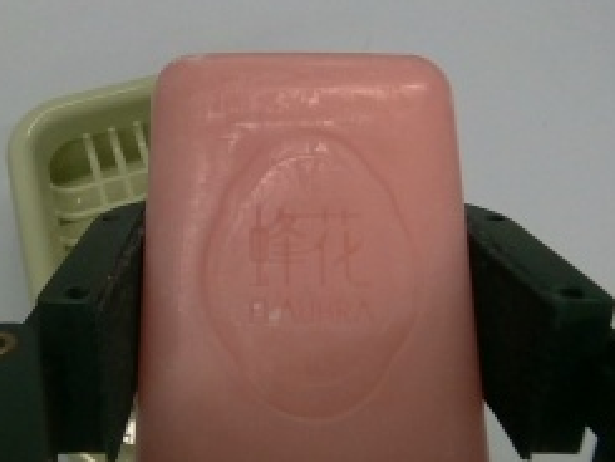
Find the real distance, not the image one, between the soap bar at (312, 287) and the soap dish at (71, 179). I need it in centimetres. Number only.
12.8
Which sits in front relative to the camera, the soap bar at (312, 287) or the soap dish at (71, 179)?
soap bar
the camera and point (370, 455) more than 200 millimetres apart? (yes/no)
no
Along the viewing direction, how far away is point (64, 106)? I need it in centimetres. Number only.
16.7
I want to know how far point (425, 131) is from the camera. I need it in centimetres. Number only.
8.7
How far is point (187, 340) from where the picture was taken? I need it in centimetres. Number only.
7.7
